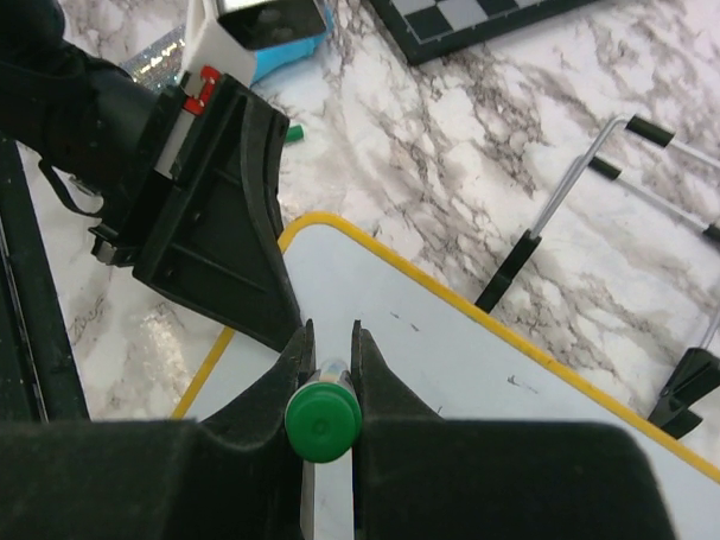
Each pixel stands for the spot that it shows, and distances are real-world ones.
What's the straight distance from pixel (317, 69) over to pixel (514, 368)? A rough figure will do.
around 13 inches
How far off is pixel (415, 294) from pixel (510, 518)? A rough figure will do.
around 7 inches
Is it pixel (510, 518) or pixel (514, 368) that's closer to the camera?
pixel (510, 518)
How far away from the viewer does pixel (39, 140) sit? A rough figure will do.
around 9 inches
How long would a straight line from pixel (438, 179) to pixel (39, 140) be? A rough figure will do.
around 11 inches
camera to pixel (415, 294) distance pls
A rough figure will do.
around 9 inches
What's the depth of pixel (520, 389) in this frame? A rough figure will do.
around 9 inches
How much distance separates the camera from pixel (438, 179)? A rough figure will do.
around 15 inches
